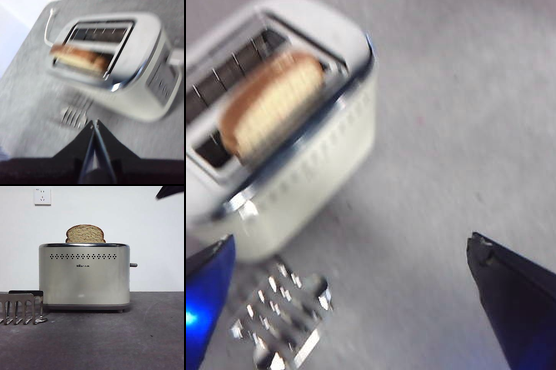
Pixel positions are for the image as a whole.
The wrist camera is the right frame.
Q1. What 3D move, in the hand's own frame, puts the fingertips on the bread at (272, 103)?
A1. 6.3 centimeters left, 1.6 centimeters up, 18.7 centimeters forward.

